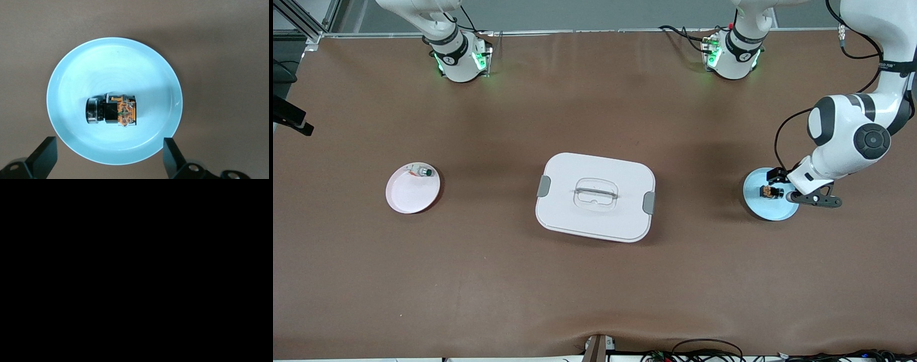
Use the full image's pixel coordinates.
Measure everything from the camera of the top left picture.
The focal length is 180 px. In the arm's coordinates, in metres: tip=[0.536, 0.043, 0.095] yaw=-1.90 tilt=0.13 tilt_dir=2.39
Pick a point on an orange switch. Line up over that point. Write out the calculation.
Orange switch: pixel (113, 110)
Going straight down, the gripper lands at: (116, 115)
Gap right in the image ≈ -0.004 m
Gap up in the image ≈ 0.006 m
Image right, in the arm's axes = (cos(yaw), sin(yaw)) = (cos(-1.90), sin(-1.90)) = (-0.323, -0.946)
Image up, in the arm's axes = (-sin(yaw), cos(yaw)) = (0.946, -0.323)
Move = gap right × image right + gap up × image up = -0.004 × (-0.323, -0.946) + 0.006 × (0.946, -0.323) = (0.007, 0.002) m
New position = tip + move = (0.536, 0.043) + (0.007, 0.002) = (0.543, 0.045) m
Distance to move = √(0.007² + 0.002²) = 0.007 m
Already lined up (within 0.02 m)? 0.007 < 0.02, so yes
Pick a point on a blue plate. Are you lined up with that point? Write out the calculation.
Blue plate: pixel (68, 77)
Going straight down, the gripper lands at: (116, 115)
Gap right in the image ≈ -0.068 m
Gap up in the image ≈ 0.045 m
Image right, in the arm's axes = (cos(yaw), sin(yaw)) = (cos(-1.90), sin(-1.90)) = (-0.323, -0.946)
Image up, in the arm's axes = (-sin(yaw), cos(yaw)) = (0.946, -0.323)
Move = gap right × image right + gap up × image up = -0.068 × (-0.323, -0.946) + 0.045 × (0.946, -0.323) = (0.065, 0.050) m
New position = tip + move = (0.536, 0.043) + (0.065, 0.050) = (0.601, 0.093) m
Distance to move = √(0.065² + 0.050²) = 0.082 m
Lined up (within 0.02 m)? 0.082 ≥ 0.02, so no
